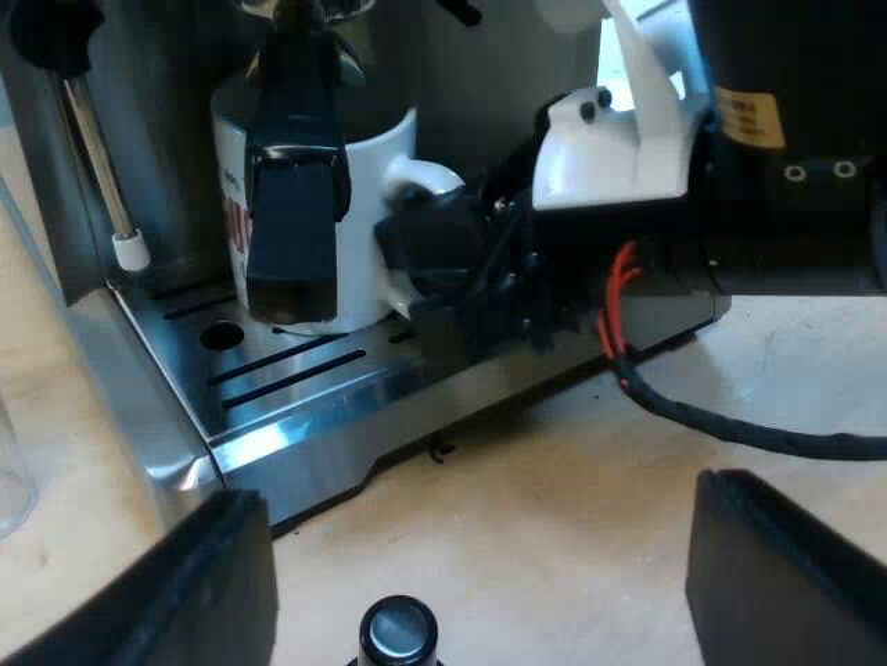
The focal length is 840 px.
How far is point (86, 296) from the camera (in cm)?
38.2
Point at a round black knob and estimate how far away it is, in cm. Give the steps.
Location: (399, 632)
Endpoints: (359, 630), (438, 630)
Span in the image = 438 - 359 = 79 px
Physical span: about 2.4 cm
Distance from the camera = focal length * physical span / span in the image = 840 * 2.4 / 79 = 25.5 cm
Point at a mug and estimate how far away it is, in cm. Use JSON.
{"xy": [372, 208], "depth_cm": 33.7}
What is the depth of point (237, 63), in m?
0.344
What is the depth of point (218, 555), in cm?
9.6
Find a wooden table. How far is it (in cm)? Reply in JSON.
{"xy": [582, 472], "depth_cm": 40.1}
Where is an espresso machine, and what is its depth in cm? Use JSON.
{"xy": [160, 125], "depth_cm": 34.3}
